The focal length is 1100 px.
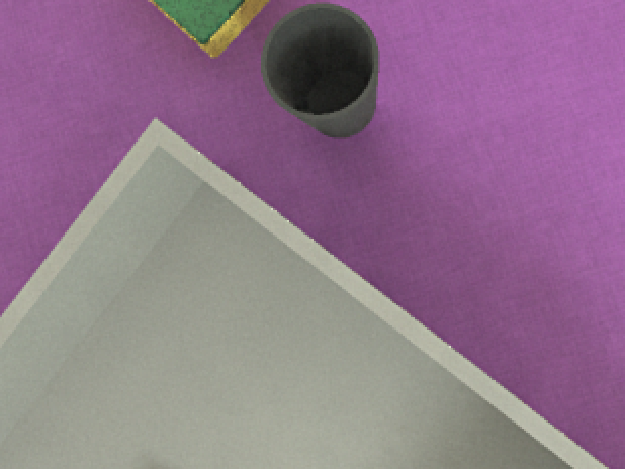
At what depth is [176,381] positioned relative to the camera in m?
0.71

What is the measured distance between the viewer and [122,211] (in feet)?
2.08

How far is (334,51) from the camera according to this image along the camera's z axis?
68.7 cm

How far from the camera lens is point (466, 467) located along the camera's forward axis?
0.68m

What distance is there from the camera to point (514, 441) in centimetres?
68.1

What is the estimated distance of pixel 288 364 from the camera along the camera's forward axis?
0.70 meters

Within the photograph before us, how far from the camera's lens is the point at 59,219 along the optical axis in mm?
740

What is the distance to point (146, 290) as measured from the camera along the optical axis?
72.3cm
